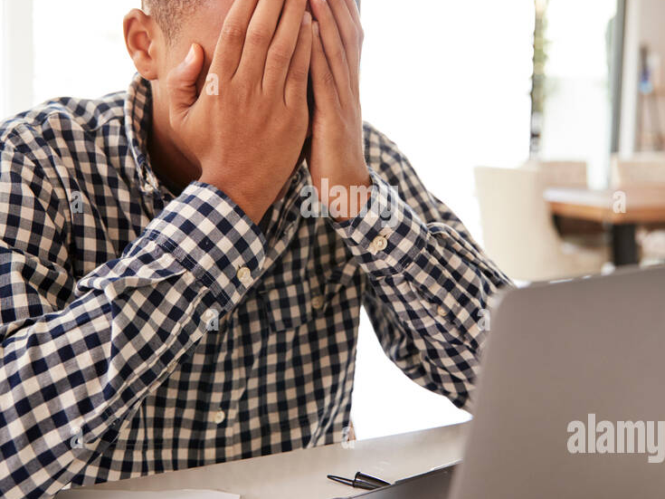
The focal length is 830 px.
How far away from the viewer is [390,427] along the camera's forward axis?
9.58ft

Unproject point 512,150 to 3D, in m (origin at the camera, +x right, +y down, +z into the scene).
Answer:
(1.59, -0.87, 7.30)

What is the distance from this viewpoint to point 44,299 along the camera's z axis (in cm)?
87

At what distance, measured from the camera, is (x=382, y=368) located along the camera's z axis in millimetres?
3733

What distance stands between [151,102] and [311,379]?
40cm

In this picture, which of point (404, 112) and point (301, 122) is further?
point (404, 112)

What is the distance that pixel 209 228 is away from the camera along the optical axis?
0.80 meters

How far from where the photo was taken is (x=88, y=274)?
855mm

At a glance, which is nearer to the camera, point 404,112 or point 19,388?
point 19,388

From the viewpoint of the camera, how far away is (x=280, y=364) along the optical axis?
3.41ft

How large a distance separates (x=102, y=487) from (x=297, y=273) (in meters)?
0.38

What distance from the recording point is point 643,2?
7294 millimetres

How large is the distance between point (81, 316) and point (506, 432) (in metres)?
0.45

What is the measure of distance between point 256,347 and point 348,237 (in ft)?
0.66

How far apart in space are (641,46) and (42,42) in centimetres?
518

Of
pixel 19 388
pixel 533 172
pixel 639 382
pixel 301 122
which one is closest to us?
pixel 639 382

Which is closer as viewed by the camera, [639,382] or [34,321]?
[639,382]

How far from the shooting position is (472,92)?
6.94 metres

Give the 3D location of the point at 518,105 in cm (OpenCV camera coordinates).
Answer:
(163, -126, 723)

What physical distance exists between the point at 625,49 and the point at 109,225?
724 cm

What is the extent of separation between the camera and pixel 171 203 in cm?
81

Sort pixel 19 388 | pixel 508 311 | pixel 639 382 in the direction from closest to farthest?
pixel 508 311
pixel 639 382
pixel 19 388

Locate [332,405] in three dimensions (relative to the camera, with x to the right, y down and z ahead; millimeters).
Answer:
(0, 206, 1101)
